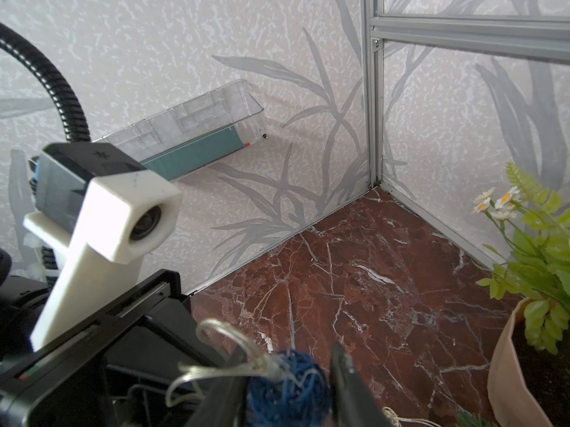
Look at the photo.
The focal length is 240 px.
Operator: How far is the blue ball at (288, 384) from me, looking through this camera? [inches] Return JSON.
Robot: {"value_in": 3.1}
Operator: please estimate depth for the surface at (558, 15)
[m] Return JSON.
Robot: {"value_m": 0.284}
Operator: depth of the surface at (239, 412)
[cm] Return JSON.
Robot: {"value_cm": 7.5}
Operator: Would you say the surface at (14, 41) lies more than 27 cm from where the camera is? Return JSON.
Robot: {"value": false}
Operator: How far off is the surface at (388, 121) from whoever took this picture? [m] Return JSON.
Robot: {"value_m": 0.621}
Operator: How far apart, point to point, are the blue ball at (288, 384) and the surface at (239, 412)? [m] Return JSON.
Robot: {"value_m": 0.017}
